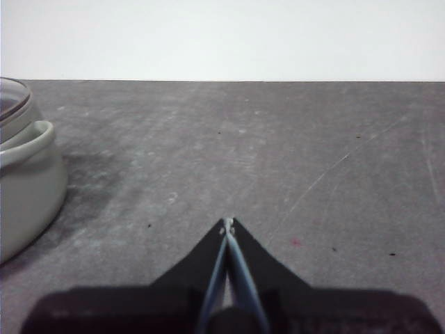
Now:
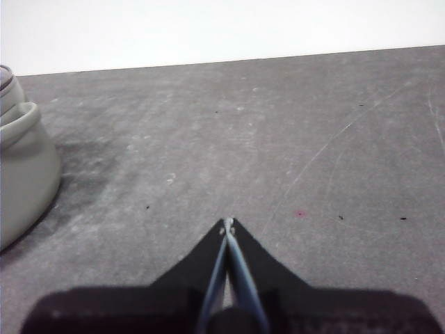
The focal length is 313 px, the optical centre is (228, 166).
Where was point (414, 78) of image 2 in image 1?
[410, 114]
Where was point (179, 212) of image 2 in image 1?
[180, 233]
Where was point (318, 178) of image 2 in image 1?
[314, 208]
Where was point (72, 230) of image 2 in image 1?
[75, 244]
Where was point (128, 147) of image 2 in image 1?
[132, 163]
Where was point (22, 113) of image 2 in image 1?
[38, 131]
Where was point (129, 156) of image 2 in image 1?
[133, 172]
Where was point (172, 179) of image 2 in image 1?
[174, 198]
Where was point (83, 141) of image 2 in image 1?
[88, 153]
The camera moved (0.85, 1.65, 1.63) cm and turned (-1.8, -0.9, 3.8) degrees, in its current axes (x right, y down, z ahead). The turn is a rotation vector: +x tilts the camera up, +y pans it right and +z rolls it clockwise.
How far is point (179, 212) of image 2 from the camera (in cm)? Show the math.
Match in image 1: (180, 233)
Lens distortion: small
With the camera's turn undone = (180, 233) rotated by (1.8, 0.9, -3.8) degrees = (189, 225)
Disparity in y = 225 - 212 = 13 px
Pixels from centre = 225 - 166 = 59 px
Depth = (focal length * move down - pixels from centre * move ahead) / disparity = (313 * 1.65 - 59 * 1.63) / 13 = (516.45 - 96.17) / 13 = 420.28 / 13 = 32.3 cm
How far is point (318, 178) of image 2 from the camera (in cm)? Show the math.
Match in image 1: (314, 208)
Lens distortion: small
With the camera's turn undone = (314, 208) rotated by (1.8, 0.9, -3.8) degrees = (321, 192)
Disparity in y = 192 - 178 = 14 px
Pixels from centre = 192 - 166 = 26 px
Depth = (focal length * move down - pixels from centre * move ahead) / disparity = (313 * 1.65 - 26 * 1.63) / 14 = (516.45 - 42.38) / 14 = 474.07 / 14 = 33.9 cm
